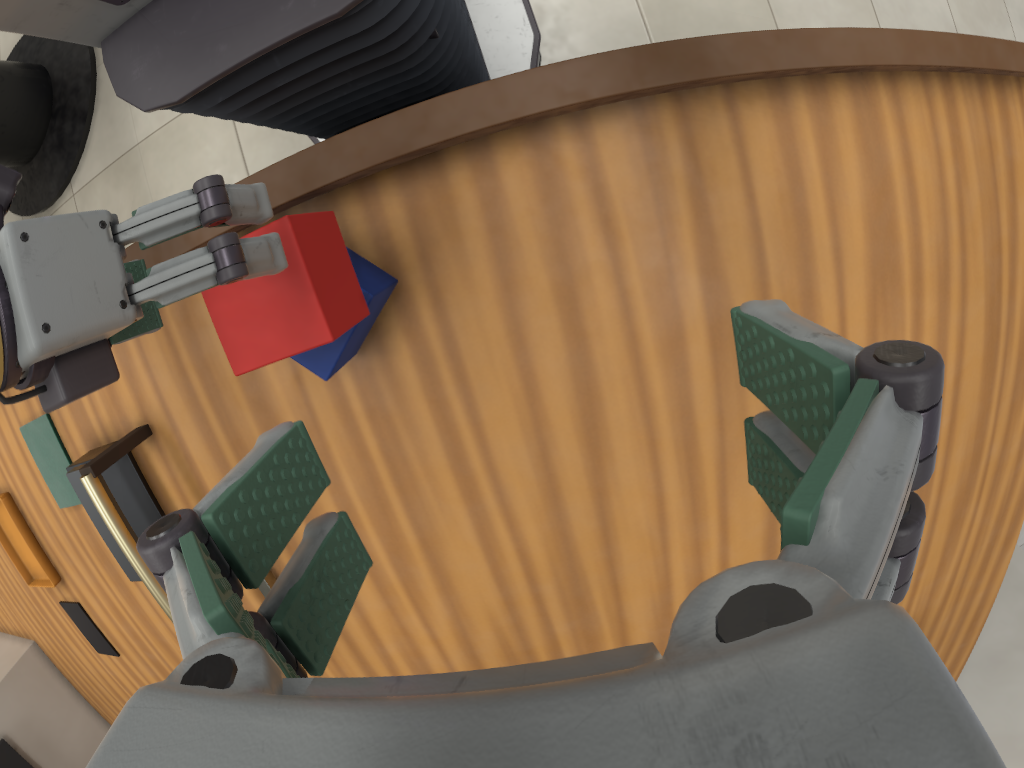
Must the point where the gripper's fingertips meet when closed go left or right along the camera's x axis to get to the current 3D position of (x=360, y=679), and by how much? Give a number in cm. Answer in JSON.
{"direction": "left", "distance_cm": 2.0}

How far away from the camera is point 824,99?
1.217ft

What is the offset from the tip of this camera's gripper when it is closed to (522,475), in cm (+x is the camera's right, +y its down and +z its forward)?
(0.6, 7.9, 40.2)

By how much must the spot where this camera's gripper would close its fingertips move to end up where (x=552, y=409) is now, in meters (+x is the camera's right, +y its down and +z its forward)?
(0.036, 0.007, 0.373)

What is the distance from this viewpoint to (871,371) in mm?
63

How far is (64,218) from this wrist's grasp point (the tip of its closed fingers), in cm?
20.9

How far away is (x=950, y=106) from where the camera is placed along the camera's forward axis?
1.143 ft

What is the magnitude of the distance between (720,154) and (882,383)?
1.392ft

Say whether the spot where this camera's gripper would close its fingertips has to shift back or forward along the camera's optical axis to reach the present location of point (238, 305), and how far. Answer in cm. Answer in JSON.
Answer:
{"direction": "forward", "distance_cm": 18.3}

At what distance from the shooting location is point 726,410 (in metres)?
0.492

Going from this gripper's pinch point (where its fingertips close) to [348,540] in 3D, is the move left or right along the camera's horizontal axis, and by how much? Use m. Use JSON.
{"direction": "left", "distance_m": 0.051}

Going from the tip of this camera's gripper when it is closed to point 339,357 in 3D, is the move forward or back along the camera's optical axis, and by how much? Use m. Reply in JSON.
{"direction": "forward", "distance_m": 0.280}

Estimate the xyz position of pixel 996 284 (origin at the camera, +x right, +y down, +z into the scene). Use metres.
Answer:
(0.608, -0.125, 0.413)

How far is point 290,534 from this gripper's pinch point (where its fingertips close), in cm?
6.3

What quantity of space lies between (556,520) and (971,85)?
0.729 m

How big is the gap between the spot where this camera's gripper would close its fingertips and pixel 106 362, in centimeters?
20.1

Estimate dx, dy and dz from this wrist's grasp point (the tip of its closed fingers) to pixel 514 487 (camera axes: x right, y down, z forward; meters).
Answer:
(-0.002, 0.094, 0.407)

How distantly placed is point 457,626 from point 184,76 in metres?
0.695

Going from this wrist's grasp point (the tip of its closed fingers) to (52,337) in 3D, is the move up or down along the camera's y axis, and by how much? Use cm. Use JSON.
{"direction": "up", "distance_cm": 3.6}

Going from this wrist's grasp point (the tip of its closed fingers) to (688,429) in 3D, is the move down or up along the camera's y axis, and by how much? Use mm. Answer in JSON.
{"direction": "down", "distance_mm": 29}
